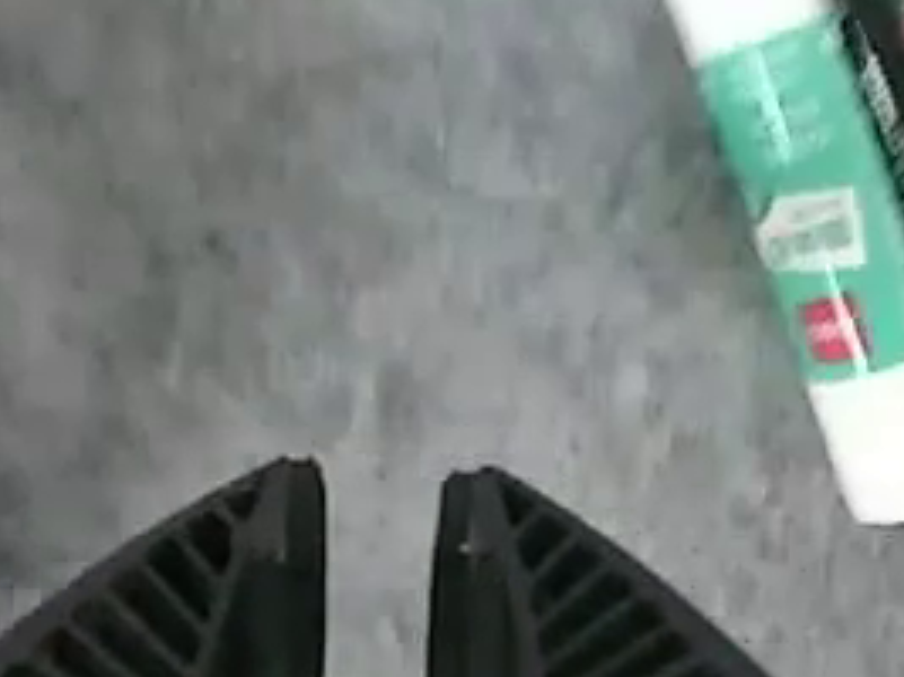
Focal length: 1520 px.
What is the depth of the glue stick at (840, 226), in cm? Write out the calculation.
Actual span ~ 2.0 cm
Opposite edges: (760, 255), (898, 206)
Apparent span = sqrt((898 - 760)**2 + (255 - 206)**2) = 146 px
Depth = focal length * actual span / apparent span = 1520 * 2.0 / 146 = 20.8 cm
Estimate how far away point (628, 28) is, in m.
0.226
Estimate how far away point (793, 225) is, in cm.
21.6
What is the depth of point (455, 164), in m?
0.226
